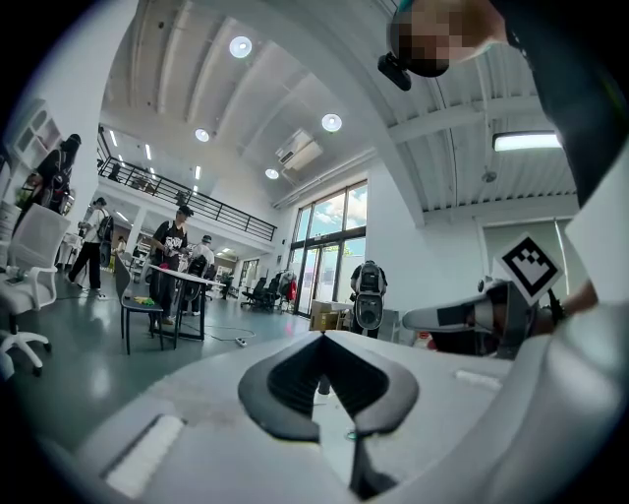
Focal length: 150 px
Give an estimate of the distance between pixel 327,230 and pixel 235,268. (Unit: m)
Answer:
4.84 m.
Camera-to-pixel 420,186 range (m)?
Answer:
1.86 m.
Depth-wise, how much farther is pixel 235,268 than pixel 230,240 (m)?
Answer:
1.38 m.
Between pixel 230,240 and pixel 420,186, how far is it (m)?
Answer:
5.87 m.
Do you think pixel 248,164 or pixel 327,230 is closer to the camera?
Answer:
Pixel 327,230.
Please report the distance between the lens and pixel 331,292. (Unit: m)
Answer:
3.88 m.
